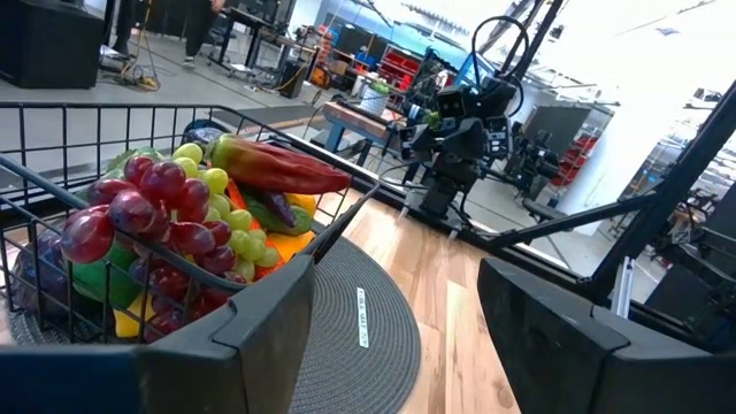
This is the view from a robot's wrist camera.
Question: I'm trying to figure out if the red pepper seen at (276, 167) or the spot at pixel (165, 98) is closer to the camera. Which?
Answer: The red pepper seen at (276, 167).

Question: need distance the spot at pixel (544, 69) to the spot at pixel (117, 296)
Answer: Roughly 5.50 meters.

Question: Compare the depth of the spot at pixel (31, 86) and the spot at pixel (605, 165); which is closer to the camera?
Answer: The spot at pixel (31, 86).

Question: How far from the red pepper seen at (276, 167) is the spot at pixel (165, 98)?
Answer: Roughly 3.18 meters.

